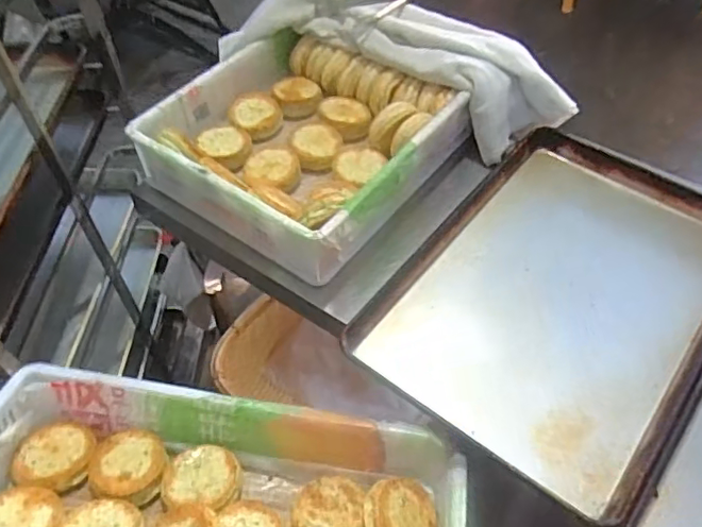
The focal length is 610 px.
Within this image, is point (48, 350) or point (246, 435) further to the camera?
point (48, 350)

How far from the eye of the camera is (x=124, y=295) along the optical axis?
121.4 centimetres

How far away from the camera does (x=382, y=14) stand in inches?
45.25

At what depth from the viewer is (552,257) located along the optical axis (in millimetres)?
930

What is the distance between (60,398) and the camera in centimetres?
82.1

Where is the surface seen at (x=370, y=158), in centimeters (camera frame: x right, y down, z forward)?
(3.4, -17.9, 104.5)

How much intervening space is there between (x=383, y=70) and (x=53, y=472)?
83.1 centimetres

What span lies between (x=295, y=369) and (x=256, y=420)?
2.203 feet

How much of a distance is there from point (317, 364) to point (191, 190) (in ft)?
2.048

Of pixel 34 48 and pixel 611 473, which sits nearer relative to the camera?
pixel 611 473

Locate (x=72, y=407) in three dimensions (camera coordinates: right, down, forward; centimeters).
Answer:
(-37.8, 19.6, 83.2)

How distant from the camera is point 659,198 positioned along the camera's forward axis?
3.356 ft

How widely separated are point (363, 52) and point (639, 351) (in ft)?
2.274

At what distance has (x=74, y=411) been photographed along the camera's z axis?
83.5 cm

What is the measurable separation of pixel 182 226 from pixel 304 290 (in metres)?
0.271

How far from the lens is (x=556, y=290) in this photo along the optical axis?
3.004ft

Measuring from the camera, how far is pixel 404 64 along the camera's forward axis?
3.619ft

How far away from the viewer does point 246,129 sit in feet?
3.658

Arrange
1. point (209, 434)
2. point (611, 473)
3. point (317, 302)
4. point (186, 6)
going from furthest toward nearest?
1. point (186, 6)
2. point (317, 302)
3. point (209, 434)
4. point (611, 473)

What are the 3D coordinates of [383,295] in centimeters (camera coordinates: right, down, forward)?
(4.8, 4.8, 91.3)

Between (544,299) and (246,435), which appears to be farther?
(544,299)

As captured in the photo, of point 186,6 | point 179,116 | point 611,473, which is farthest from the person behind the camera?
point 186,6

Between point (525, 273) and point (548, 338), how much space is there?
0.103m
